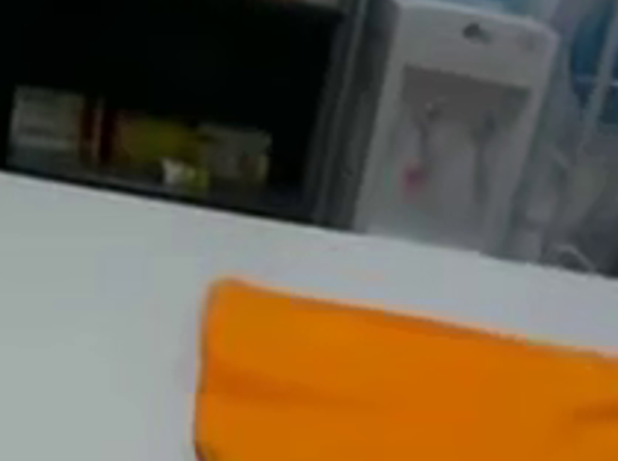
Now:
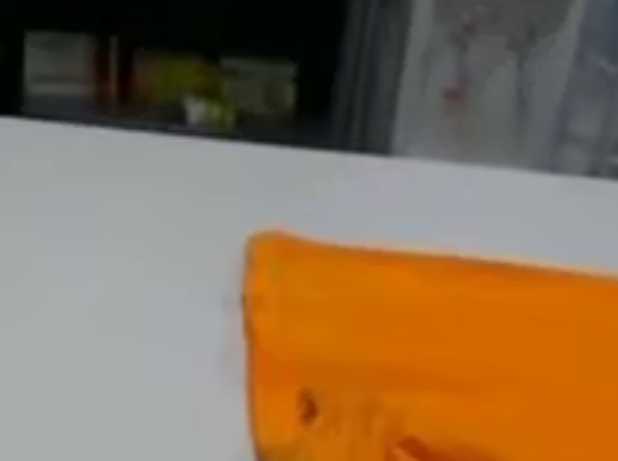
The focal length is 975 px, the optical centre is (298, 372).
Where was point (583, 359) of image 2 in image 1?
[473, 411]
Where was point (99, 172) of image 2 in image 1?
[74, 226]
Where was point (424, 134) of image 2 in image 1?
[385, 211]
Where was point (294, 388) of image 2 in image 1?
[223, 418]
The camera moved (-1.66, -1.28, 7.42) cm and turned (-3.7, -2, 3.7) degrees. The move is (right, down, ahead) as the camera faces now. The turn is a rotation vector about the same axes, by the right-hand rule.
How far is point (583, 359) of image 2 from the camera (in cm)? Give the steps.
In image 1: (473, 411)
Lens distortion: small
With the camera's turn undone = (473, 411) rotated by (3.7, 2, -3.7) degrees = (508, 336)
Disparity in x = 508 - 583 = -75 px
Pixels from centre = 508 - 298 = 210 px
Depth = (focal length * move right - pixels from centre * move ahead) / disparity = (975 * (-1.66) - 210 * 7.42) / (-75) = (-1618.5 - 1558.2) / (-75) = -3176.7 / (-75) = 42.4 cm
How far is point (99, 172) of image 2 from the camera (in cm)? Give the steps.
In image 1: (74, 226)
Lens distortion: small
With the camera's turn undone = (74, 226) rotated by (3.7, 2, -3.7) degrees = (96, 176)
Disparity in y = 176 - 172 = 4 px, too small to triangulate
Estimated depth ~ 55.6 cm
